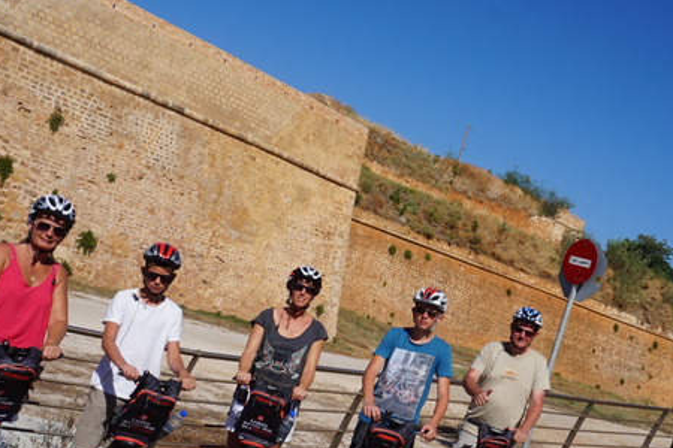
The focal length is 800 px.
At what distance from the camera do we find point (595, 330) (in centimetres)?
3162

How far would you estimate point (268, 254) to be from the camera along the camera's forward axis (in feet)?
76.2

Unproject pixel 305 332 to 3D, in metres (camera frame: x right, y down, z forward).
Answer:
(-0.18, 0.65, 4.77)

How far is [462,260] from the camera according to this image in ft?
97.4

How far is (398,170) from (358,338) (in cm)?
1284

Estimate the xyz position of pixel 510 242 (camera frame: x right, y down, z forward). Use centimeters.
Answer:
(707, 77, 3225)

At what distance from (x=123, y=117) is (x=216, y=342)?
689 centimetres

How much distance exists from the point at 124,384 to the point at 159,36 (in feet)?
57.5

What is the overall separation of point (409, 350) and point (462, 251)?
992 inches

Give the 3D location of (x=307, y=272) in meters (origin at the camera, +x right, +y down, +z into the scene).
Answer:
(-0.17, 0.29, 4.69)

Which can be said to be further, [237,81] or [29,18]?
[237,81]

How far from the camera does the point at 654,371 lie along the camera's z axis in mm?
32498

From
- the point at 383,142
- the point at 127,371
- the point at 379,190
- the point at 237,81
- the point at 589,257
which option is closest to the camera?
the point at 127,371

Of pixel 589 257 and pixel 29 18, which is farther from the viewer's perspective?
pixel 29 18

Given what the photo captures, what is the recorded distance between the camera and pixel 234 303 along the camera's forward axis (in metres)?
22.6

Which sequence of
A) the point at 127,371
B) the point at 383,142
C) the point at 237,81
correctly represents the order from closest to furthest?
the point at 127,371
the point at 237,81
the point at 383,142

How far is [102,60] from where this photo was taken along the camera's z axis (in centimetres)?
1950

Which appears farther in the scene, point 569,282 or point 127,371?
point 569,282

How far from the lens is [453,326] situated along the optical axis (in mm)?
29226

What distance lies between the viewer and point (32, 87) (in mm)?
18242

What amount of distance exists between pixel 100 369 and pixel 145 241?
16329 millimetres

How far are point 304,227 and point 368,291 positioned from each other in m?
4.86

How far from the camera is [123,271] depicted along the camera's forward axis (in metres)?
19.9
